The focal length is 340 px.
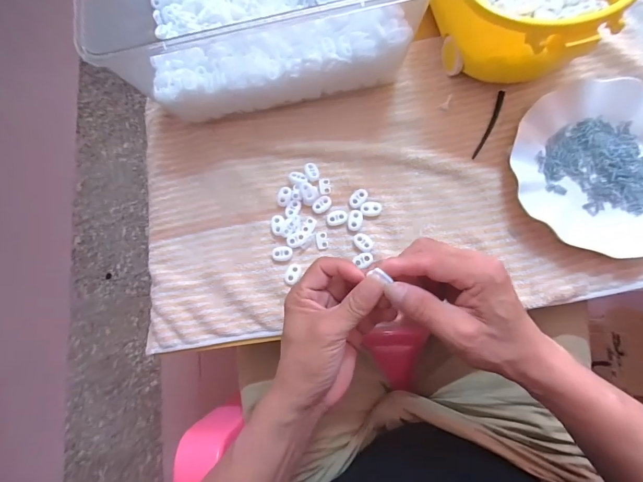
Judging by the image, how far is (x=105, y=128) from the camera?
3.398 feet

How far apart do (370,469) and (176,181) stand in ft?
1.239

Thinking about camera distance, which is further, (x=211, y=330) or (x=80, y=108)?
(x=80, y=108)

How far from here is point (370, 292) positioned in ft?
0.886

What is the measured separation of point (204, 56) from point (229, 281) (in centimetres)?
23.6

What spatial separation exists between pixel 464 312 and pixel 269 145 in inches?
10.94

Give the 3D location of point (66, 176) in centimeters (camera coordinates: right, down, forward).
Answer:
(-76.4, -19.4, 103.1)

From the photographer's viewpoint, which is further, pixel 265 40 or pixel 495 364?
pixel 265 40

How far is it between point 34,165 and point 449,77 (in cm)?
106.2

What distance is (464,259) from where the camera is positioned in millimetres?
248

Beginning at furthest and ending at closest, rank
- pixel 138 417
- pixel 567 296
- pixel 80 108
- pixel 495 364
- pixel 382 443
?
1. pixel 80 108
2. pixel 138 417
3. pixel 382 443
4. pixel 567 296
5. pixel 495 364

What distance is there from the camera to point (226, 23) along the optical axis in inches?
14.58

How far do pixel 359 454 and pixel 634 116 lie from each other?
1.528 ft

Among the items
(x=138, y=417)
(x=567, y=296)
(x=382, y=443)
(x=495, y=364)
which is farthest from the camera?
(x=138, y=417)

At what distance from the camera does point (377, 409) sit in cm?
41.4

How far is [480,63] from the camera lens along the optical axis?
35.5cm

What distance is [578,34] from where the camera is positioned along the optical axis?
0.288 meters

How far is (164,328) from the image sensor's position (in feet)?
1.186

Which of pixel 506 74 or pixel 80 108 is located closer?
pixel 506 74

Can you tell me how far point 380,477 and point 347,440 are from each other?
6.6 cm

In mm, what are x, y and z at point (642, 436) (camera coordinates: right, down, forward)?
(239, 146, 256)

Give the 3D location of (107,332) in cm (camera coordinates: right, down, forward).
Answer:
(-55.8, 23.8, 89.8)

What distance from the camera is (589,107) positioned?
14.41 inches
